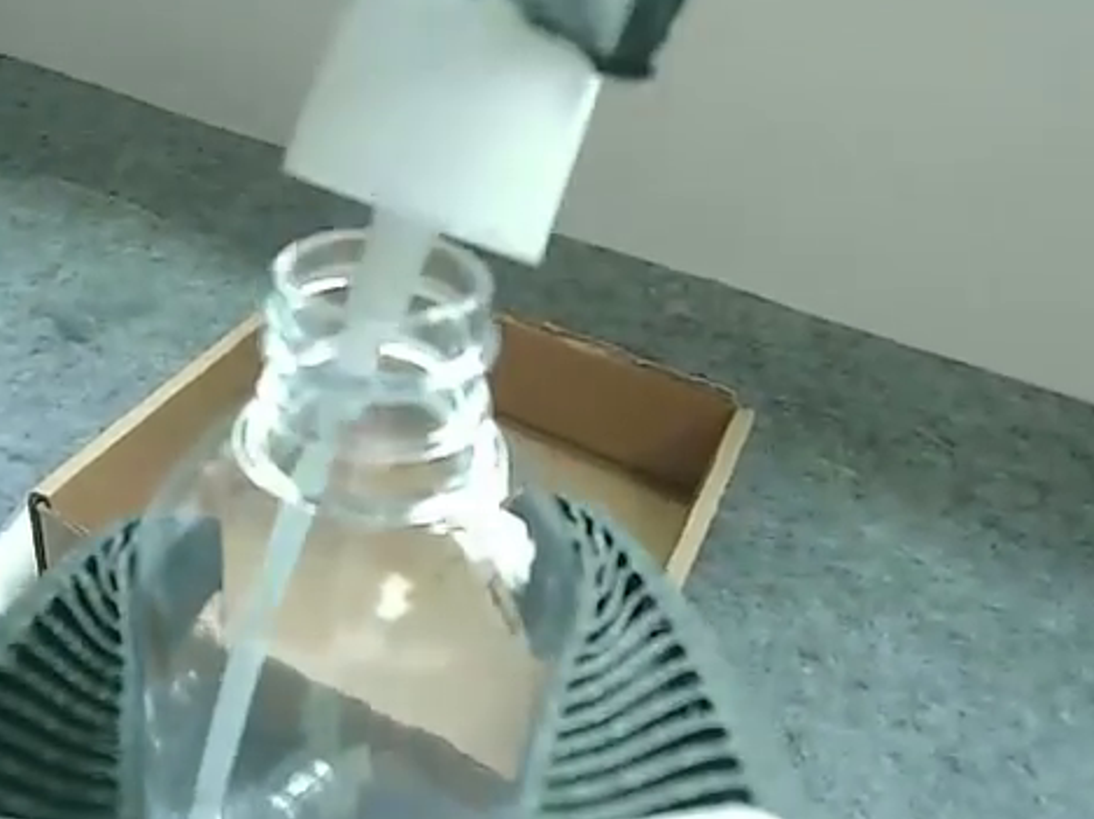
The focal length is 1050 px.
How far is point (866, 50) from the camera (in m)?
0.395
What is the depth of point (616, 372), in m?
0.348
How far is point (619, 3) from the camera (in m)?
0.082
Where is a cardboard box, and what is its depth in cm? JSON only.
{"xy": [637, 437], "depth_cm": 35.3}
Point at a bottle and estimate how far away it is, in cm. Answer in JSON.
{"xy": [348, 675], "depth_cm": 9.3}
